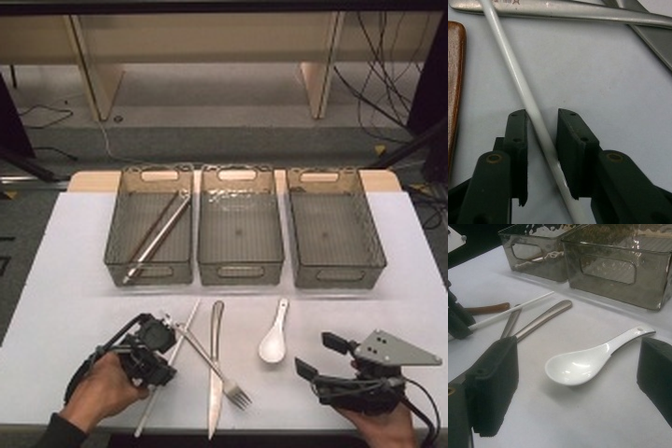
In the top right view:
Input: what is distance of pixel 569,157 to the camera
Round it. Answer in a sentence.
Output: Seen from the camera, pixel 569,157 lies at a depth of 3 inches.
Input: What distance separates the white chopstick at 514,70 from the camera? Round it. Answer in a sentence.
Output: Relative to the camera, the white chopstick at 514,70 sits at a depth of 4 inches.
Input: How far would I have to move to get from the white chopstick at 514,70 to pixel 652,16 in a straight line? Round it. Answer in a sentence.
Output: The direct distance between the white chopstick at 514,70 and pixel 652,16 works out to 3 inches.
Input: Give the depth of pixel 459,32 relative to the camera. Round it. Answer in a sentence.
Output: Pixel 459,32 sits 4 inches from the camera.
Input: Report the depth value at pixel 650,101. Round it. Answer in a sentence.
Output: From where the picture was taken, pixel 650,101 is about 5 inches away.
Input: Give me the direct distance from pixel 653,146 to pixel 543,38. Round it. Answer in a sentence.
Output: Pixel 653,146 and pixel 543,38 are 3 inches apart.
